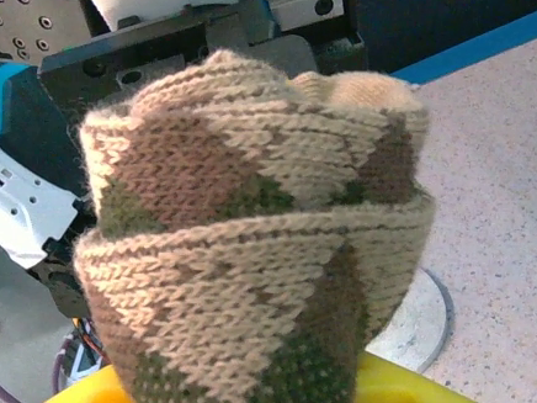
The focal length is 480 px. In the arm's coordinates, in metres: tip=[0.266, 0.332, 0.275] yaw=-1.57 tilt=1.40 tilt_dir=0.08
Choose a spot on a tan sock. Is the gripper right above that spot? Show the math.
Tan sock: at (250, 258)
Spot straight below the gripper: (257, 367)
Gap right in the picture ~ 0.017 m
Gap up in the picture ~ -0.014 m (as if seen from straight overhead; perspective puts the point's pixel above the landing spot)
Picture right, in the arm's axes = (cos(yaw), sin(yaw)) = (cos(-1.57), sin(-1.57)) = (0.001, -1.000)
Picture up, in the arm's axes = (-sin(yaw), cos(yaw)) = (1.000, 0.001)
Move = gap right * picture right + gap up * picture up = 0.017 * (0.001, -1.000) + (-0.014) * (1.000, 0.001) = (-0.014, -0.017) m
Goal = tip + move = (0.266, 0.332) + (-0.014, -0.017) = (0.252, 0.315) m
Length of the move = sqrt((-0.014)**2 + (-0.017)**2) = 0.022 m
Lined up (within 0.02 m)? 0.022 >= 0.02, so no
